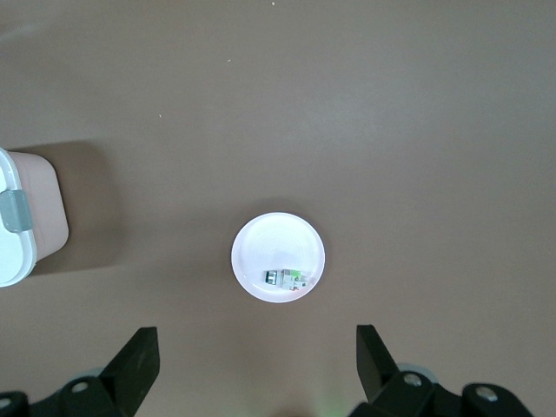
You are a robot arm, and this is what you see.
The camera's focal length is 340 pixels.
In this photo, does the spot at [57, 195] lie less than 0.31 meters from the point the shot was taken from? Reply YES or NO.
NO
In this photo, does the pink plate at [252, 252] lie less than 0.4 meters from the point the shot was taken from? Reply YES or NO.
NO
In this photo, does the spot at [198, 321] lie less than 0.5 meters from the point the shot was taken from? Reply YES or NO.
NO
